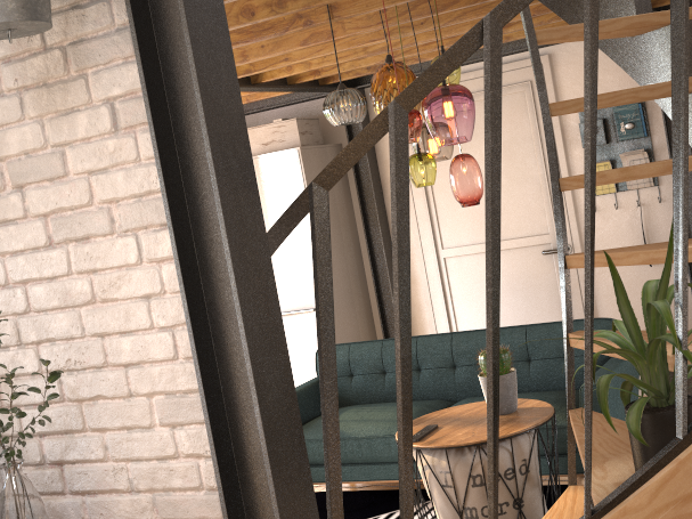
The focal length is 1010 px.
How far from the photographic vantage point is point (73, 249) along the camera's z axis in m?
2.30

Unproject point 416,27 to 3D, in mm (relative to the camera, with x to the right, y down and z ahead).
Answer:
(359, -1177, 5095)

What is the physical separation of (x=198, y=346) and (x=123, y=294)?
285mm

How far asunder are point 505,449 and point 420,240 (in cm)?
333

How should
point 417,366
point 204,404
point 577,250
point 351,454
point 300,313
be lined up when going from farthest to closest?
point 300,313 → point 577,250 → point 417,366 → point 351,454 → point 204,404

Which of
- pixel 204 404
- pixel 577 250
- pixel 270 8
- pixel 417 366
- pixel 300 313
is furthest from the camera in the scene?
pixel 300 313

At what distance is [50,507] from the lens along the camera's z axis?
2450mm

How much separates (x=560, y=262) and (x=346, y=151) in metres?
1.10

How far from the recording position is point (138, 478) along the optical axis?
2302 mm

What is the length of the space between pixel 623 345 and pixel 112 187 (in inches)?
46.4

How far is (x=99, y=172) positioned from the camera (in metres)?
2.23

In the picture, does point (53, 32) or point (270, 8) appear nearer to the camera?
point (53, 32)

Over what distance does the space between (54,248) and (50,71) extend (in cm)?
39

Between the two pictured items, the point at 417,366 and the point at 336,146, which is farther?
the point at 336,146

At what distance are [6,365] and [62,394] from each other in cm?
18

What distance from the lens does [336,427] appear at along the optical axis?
7.46 feet

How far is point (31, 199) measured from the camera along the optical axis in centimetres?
234

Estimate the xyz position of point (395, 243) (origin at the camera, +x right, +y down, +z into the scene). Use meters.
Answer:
(0.10, -0.03, 2.09)

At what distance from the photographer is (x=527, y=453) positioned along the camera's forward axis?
3939mm

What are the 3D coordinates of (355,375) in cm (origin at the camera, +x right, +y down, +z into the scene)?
(6, 67, 585)

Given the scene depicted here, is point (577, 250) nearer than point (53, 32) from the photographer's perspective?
No

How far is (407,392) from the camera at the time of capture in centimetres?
214

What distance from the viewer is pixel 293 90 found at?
21.5 ft
